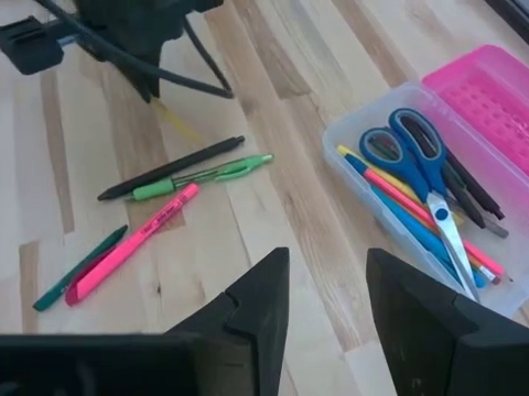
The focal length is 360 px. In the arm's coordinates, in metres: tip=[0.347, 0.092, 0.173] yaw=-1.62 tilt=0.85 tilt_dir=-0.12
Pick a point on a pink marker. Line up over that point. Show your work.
Pink marker: pixel (87, 284)
Where the gripper would land: (288, 338)
Offset right in the image ≈ -0.159 m
Offset up in the image ≈ 0.037 m
Image right, in the arm's axes = (cos(yaw), sin(yaw)) = (cos(-1.62), sin(-1.62)) = (-0.049, -0.999)
Image up, in the arm's axes = (-sin(yaw), cos(yaw)) = (0.999, -0.049)
Move = offset right × image right + offset up × image up = -0.159 × (-0.049, -0.999) + 0.037 × (0.999, -0.049) = (0.045, 0.157) m
Goal = tip + move = (0.347, 0.092) + (0.045, 0.157) = (0.392, 0.249) m
Distance to move = √(0.045² + 0.157²) = 0.163 m
Lined up before the move (within 0.02 m)? 0.163 ≥ 0.02, so no
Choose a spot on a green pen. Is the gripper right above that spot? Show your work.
Green pen: pixel (234, 169)
Where the gripper would land: (288, 338)
Offset right in the image ≈ -0.055 m
Offset up in the image ≈ 0.152 m
Image right, in the arm's axes = (cos(yaw), sin(yaw)) = (cos(-1.62), sin(-1.62)) = (-0.049, -0.999)
Image up, in the arm's axes = (-sin(yaw), cos(yaw)) = (0.999, -0.049)
Move = offset right × image right + offset up × image up = -0.055 × (-0.049, -0.999) + 0.152 × (0.999, -0.049) = (0.155, 0.047) m
Goal = tip + move = (0.347, 0.092) + (0.155, 0.047) = (0.502, 0.139) m
Distance to move = √(0.155² + 0.047²) = 0.162 m
Lined up (within 0.02 m)? 0.162 ≥ 0.02, so no
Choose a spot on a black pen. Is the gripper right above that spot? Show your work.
Black pen: pixel (222, 147)
Where the gripper would land: (288, 338)
Offset right in the image ≈ -0.069 m
Offset up in the image ≈ 0.177 m
Image right, in the arm's axes = (cos(yaw), sin(yaw)) = (cos(-1.62), sin(-1.62)) = (-0.049, -0.999)
Image up, in the arm's axes = (-sin(yaw), cos(yaw)) = (0.999, -0.049)
Move = offset right × image right + offset up × image up = -0.069 × (-0.049, -0.999) + 0.177 × (0.999, -0.049) = (0.180, 0.060) m
Goal = tip + move = (0.347, 0.092) + (0.180, 0.060) = (0.527, 0.152) m
Distance to move = √(0.180² + 0.060²) = 0.190 m
Lined up (within 0.02 m)? 0.190 ≥ 0.02, so no
